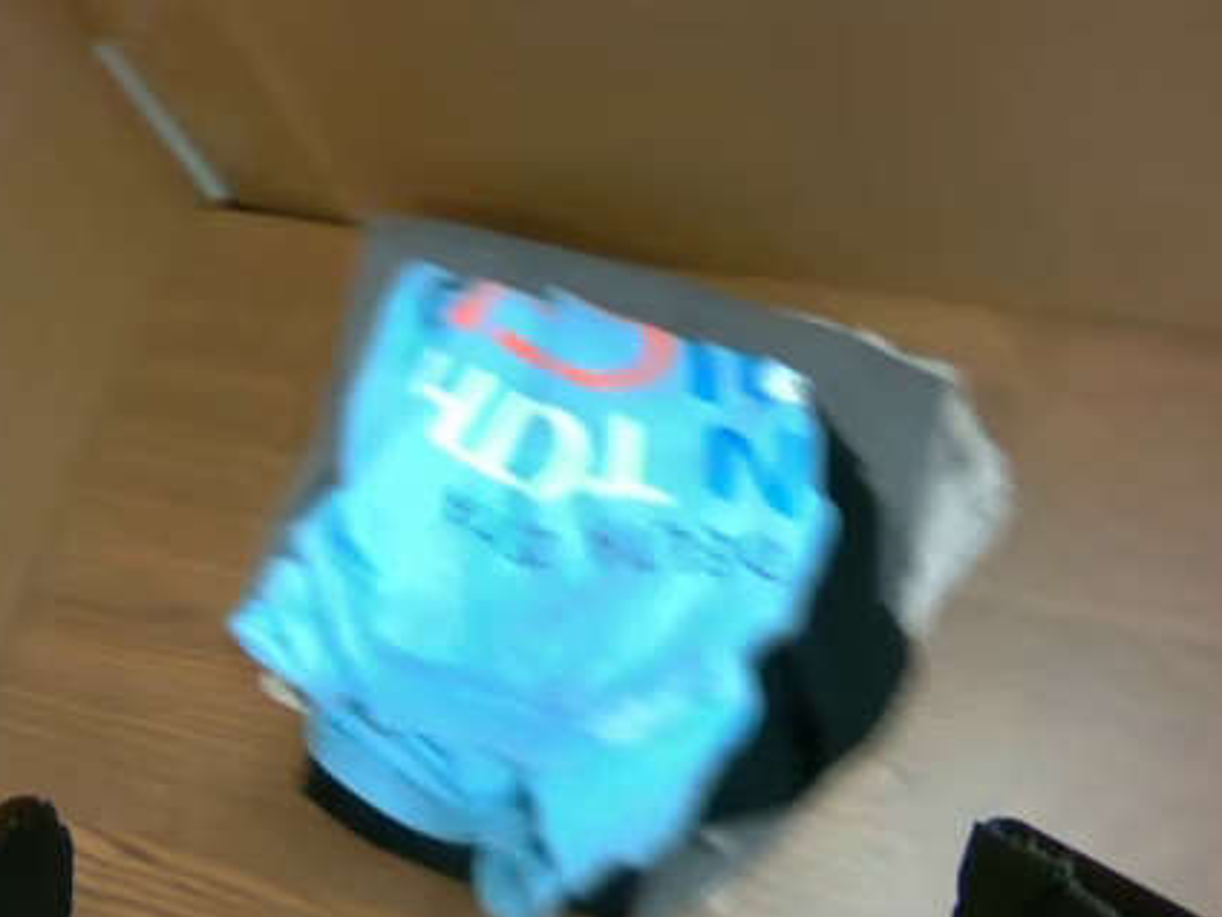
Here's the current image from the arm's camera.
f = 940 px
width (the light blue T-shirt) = 177 mm.
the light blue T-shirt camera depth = 337 mm.
